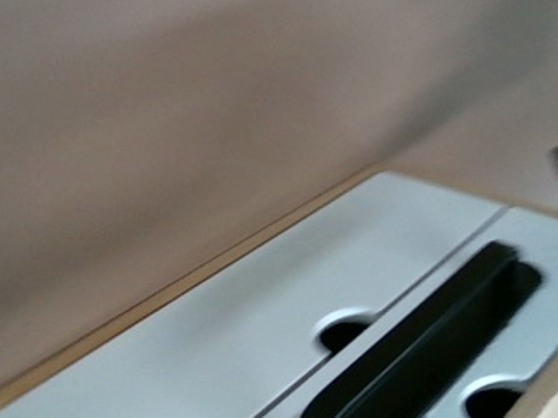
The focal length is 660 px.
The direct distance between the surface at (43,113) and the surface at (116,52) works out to 0.048 m.
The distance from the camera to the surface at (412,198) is 0.453 m.
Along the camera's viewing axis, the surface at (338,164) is 0.485 m out.
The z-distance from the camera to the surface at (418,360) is 0.292 m.
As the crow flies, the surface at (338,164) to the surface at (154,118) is 0.174 m.
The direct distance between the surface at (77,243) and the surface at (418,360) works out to 0.178 m.
